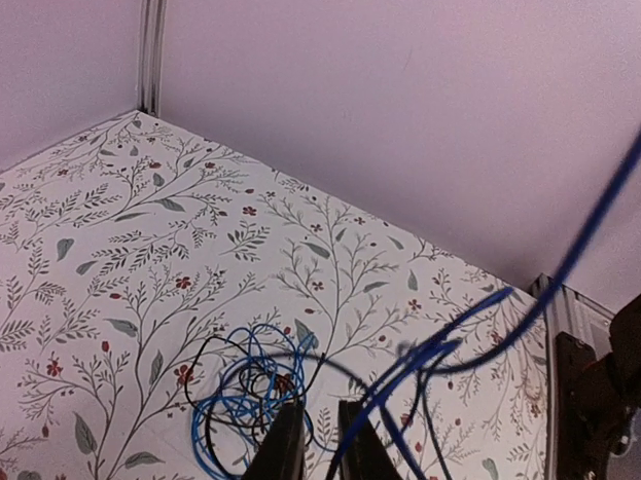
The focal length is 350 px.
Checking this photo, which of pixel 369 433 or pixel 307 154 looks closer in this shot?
pixel 369 433

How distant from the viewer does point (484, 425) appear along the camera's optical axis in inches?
10.16

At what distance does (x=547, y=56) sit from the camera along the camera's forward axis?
311 mm

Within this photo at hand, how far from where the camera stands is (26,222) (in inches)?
11.30

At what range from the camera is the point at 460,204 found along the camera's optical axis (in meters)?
0.460

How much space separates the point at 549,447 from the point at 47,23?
76.7 cm

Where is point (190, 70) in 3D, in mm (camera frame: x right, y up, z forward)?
(-215, 281, 509)

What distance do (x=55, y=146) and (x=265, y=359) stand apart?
429 mm

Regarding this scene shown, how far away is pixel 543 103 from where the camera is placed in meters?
0.343

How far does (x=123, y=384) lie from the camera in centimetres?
21.4

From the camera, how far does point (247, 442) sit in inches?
8.32

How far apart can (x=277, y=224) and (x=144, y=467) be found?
0.279 m

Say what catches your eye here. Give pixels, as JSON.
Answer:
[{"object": "taut blue cable", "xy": [601, 215]}]

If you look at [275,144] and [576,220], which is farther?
[275,144]

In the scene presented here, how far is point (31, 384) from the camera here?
0.604ft

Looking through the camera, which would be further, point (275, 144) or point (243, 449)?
point (275, 144)

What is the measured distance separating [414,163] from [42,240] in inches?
18.05

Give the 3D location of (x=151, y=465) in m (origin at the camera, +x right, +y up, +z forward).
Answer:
(-0.111, -0.148, 0.179)
